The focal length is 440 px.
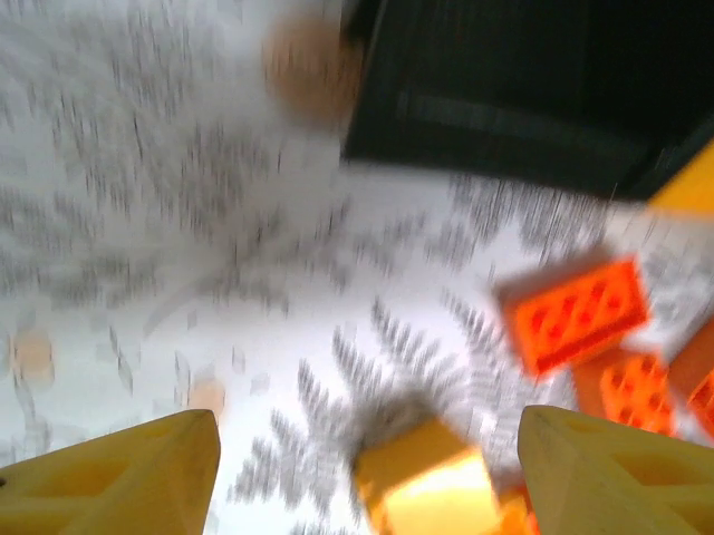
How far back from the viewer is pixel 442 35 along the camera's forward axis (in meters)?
0.17

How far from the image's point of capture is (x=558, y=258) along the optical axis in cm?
19.3

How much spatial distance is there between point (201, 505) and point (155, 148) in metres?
0.12

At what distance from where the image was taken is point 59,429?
0.475ft

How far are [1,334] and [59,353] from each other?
18 mm

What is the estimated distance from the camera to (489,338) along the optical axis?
7.29 inches

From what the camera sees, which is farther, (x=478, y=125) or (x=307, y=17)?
(x=307, y=17)

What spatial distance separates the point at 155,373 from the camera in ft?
0.50

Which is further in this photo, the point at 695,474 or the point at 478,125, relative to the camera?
the point at 478,125

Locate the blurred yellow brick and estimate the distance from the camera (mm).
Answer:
(430,490), 145 mm

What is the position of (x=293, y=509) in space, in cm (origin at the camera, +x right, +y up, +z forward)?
(-2.6, -9.3, 16.6)

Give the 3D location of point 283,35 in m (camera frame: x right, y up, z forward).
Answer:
(-0.029, 0.087, 0.161)

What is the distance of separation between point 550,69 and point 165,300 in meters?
0.18

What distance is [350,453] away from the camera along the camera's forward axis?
0.17 meters

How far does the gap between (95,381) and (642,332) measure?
233 mm

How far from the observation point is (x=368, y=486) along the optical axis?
0.16m

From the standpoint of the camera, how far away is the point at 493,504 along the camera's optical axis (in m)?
0.15

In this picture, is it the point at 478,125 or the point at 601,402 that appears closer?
the point at 478,125
